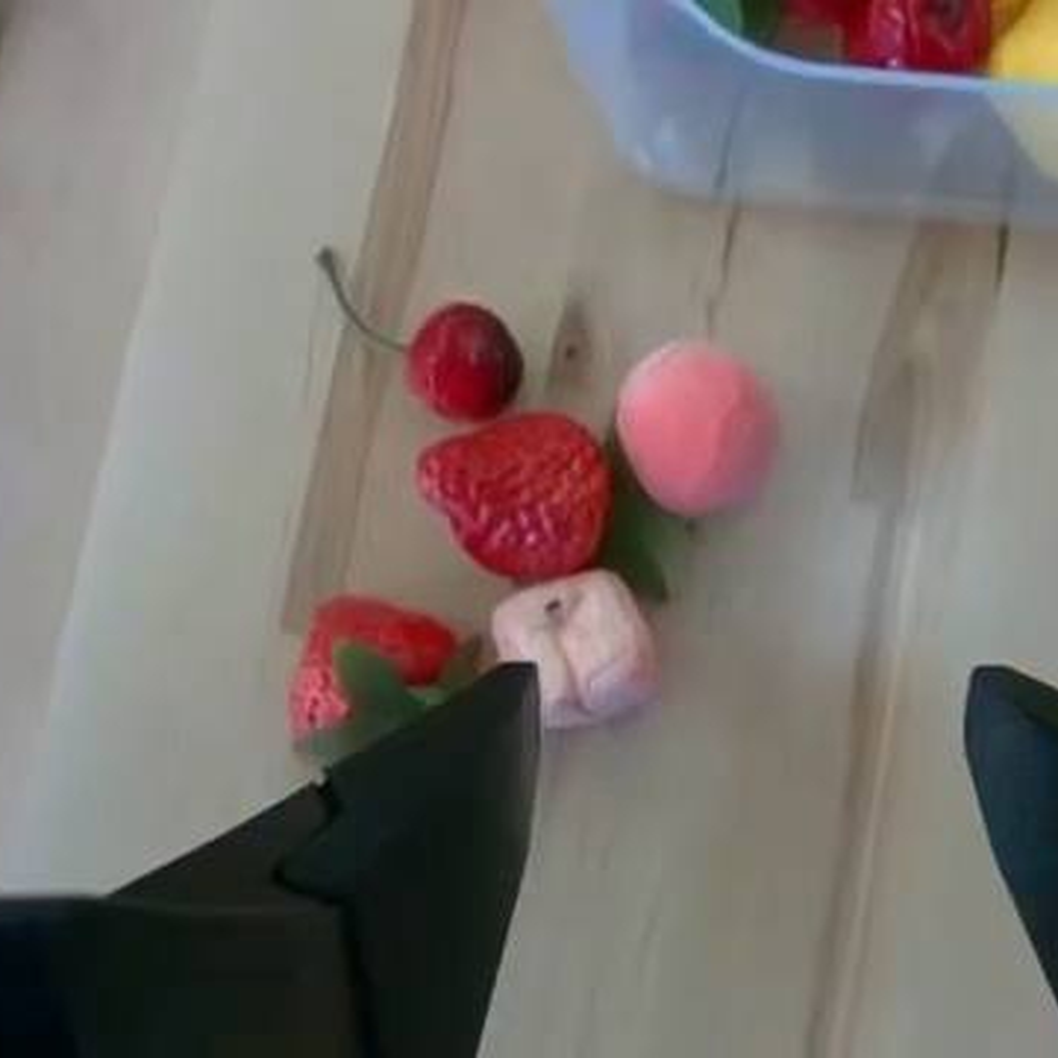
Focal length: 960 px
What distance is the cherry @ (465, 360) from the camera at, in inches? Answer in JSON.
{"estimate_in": 7.0}
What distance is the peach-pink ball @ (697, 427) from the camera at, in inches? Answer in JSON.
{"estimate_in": 6.6}
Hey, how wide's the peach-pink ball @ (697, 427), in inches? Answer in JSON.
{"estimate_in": 1.1}
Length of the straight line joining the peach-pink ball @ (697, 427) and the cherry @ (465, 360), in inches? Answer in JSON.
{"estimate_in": 1.8}
